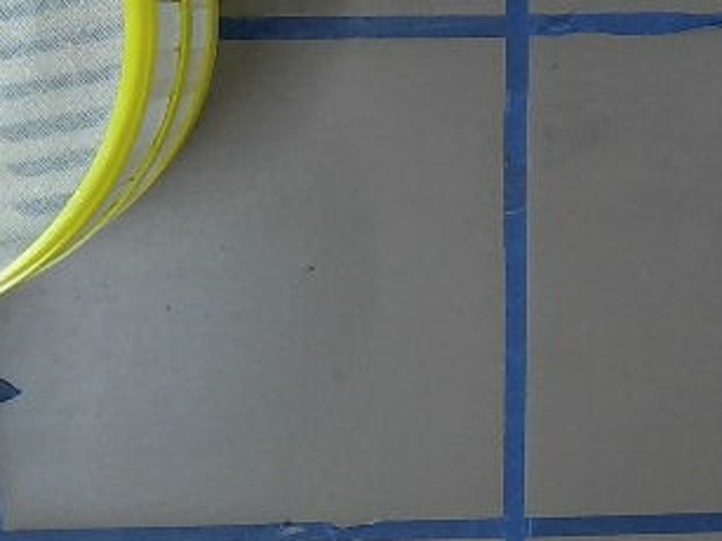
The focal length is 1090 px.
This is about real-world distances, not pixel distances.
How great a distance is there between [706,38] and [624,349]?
0.15m

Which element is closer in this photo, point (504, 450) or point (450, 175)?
point (450, 175)

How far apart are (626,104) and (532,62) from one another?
4.7 cm

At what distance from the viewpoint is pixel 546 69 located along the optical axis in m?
0.48

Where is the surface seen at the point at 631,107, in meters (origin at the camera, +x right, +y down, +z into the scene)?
(0.121, -0.073, 0.479)

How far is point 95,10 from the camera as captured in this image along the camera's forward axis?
0.40 metres

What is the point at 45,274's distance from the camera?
1.698ft

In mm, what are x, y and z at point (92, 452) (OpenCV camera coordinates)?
(-123, 84, 538)

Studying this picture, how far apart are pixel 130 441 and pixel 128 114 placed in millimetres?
213

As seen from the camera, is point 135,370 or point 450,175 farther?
point 135,370

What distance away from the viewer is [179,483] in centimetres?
53.9

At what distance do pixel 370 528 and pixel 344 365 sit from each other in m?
0.08

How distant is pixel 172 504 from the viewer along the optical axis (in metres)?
0.54

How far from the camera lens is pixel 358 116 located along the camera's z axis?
489 millimetres

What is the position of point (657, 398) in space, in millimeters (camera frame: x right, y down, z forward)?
(140, 61, 512)

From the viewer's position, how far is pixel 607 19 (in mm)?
469

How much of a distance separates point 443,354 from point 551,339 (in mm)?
51

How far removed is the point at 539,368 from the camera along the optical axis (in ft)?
1.68

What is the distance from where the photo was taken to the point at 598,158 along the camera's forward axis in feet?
1.59

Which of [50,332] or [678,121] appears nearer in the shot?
[678,121]

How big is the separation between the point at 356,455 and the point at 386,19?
0.670 feet
